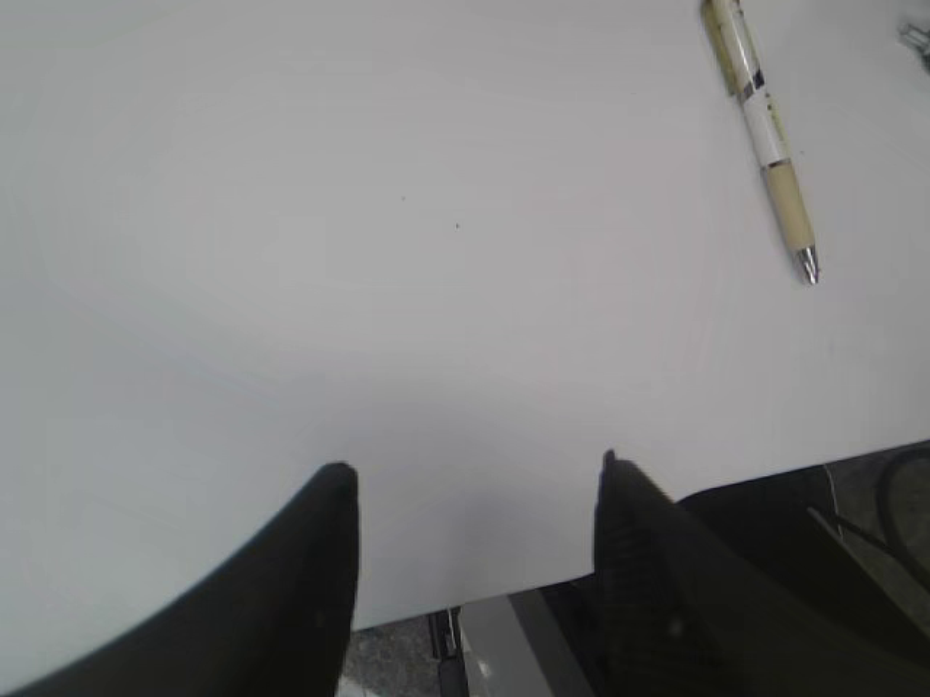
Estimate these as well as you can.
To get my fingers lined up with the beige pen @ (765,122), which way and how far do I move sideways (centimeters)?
right: 12.5

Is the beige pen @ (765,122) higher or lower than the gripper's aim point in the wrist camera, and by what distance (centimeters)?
up: 4.3

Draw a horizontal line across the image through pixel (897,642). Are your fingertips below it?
no

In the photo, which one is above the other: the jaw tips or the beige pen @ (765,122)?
the beige pen @ (765,122)

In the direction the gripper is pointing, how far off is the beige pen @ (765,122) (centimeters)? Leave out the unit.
22.0

